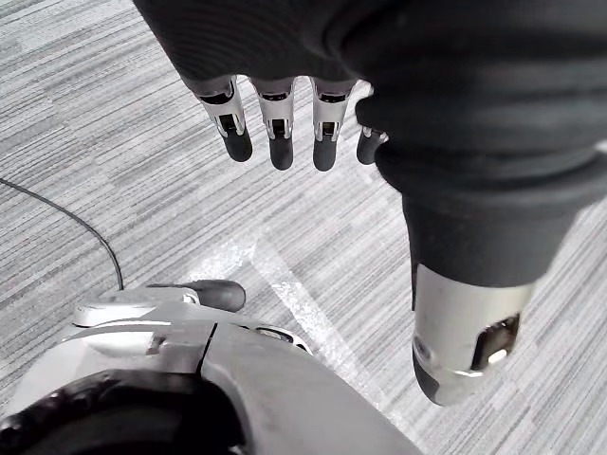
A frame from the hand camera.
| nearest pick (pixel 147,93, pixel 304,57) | Pixel 304,57 |
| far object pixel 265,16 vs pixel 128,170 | Pixel 128,170 |
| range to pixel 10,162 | 536 mm |
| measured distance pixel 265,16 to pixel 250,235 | 545 mm |
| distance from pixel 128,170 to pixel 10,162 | 206 mm |
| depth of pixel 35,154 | 547 mm |
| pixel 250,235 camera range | 599 mm |
